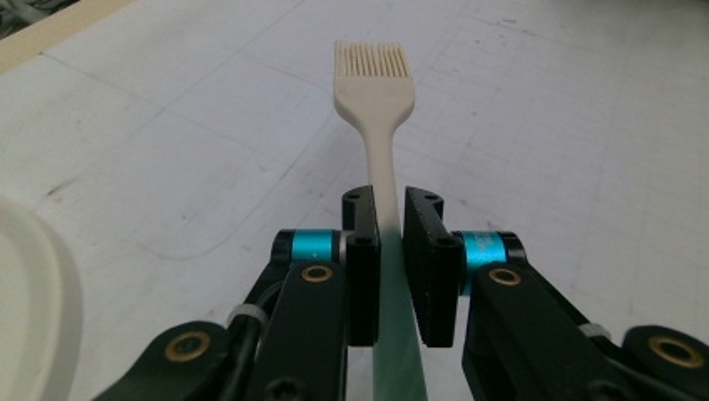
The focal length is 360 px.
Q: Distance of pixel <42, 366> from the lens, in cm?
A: 13.4
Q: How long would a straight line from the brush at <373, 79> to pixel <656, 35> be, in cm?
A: 27.3
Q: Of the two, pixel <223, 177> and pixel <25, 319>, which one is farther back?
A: pixel <223, 177>
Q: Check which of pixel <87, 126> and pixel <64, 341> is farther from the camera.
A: pixel <87, 126>
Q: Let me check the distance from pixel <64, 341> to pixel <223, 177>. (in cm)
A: 9.9
